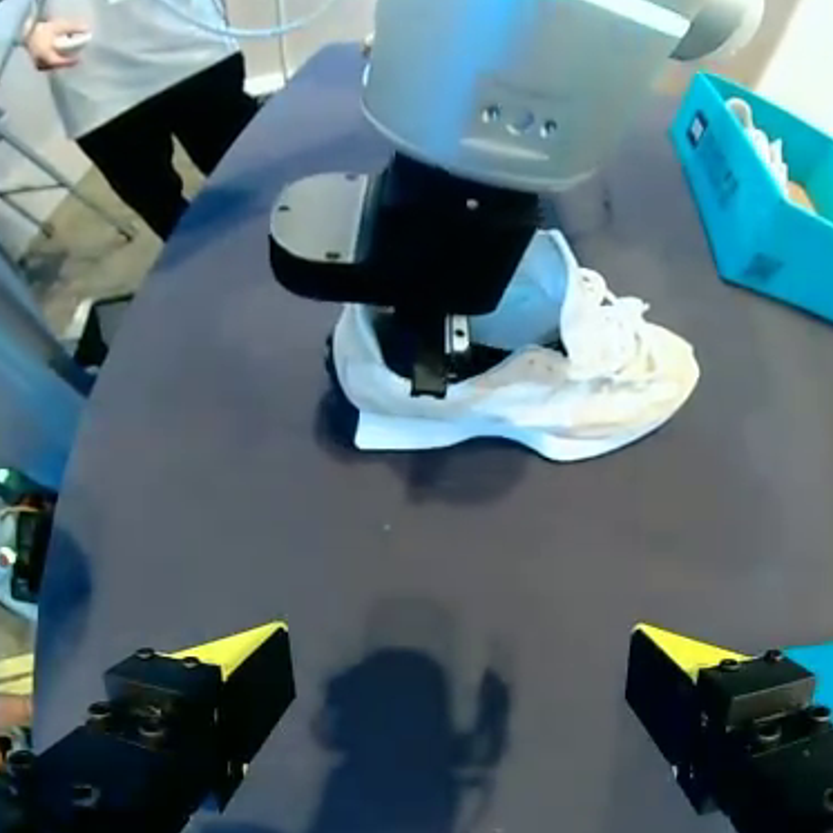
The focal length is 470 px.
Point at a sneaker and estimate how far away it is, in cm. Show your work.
Pixel: (581, 398)
Edge pixels: (358, 425), (644, 316)
Size in pixels = √((644 - 358)² + (425 - 316)²) = 306 px
Physical size ≈ 22.3 cm
Distance from the camera = focal length · physical size / size in pixels = 470 · 22.3 / 306 = 34.3 cm
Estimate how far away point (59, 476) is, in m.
0.61
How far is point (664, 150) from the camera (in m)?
0.56
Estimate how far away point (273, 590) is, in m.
0.31
